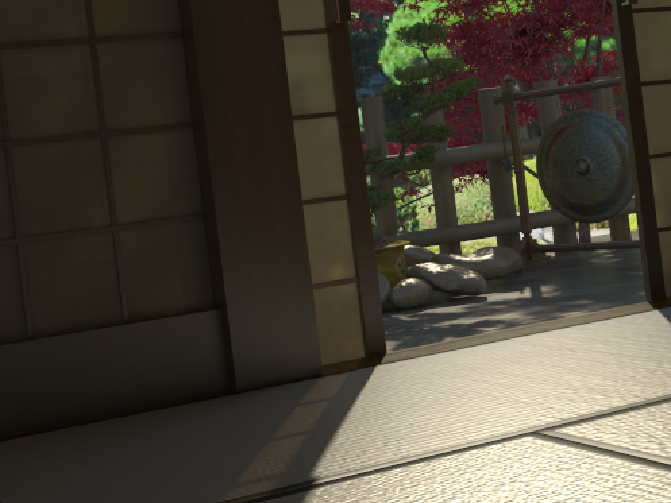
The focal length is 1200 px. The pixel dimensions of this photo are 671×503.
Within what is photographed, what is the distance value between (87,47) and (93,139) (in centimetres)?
24

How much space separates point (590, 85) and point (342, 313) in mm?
3028

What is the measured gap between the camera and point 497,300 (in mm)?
5374

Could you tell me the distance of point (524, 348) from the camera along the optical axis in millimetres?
3373

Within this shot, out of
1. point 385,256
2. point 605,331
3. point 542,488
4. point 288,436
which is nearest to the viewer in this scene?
point 542,488

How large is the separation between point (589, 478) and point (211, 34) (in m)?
1.66

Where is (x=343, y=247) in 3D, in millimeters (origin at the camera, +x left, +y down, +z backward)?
(-23, -13, -3580)

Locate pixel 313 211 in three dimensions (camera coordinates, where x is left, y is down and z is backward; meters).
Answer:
(0.06, -0.12, -3.53)

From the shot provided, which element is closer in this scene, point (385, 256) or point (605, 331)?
point (605, 331)

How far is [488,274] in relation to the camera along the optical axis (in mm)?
5797

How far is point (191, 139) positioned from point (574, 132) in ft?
11.2

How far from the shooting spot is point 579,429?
2378mm

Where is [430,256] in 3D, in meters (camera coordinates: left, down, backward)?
(-0.48, 0.02, -6.10)

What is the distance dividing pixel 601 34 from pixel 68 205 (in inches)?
228

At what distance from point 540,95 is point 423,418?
398 centimetres

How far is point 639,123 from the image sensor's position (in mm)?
4074

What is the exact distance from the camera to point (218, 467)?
2.39 m

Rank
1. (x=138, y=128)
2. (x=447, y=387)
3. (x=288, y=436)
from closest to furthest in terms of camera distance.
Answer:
(x=288, y=436) → (x=447, y=387) → (x=138, y=128)

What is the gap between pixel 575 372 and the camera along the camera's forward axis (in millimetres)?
2948

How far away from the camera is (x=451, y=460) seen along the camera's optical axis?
88.5 inches

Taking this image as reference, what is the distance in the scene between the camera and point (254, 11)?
10.6ft

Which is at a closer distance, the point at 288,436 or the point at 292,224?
the point at 288,436

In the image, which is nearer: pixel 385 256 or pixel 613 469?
pixel 613 469
